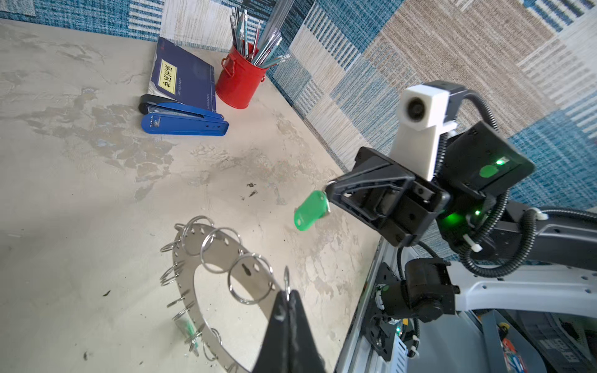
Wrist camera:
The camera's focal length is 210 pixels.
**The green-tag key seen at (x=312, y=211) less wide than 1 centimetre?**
No

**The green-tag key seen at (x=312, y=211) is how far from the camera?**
20.1 centimetres

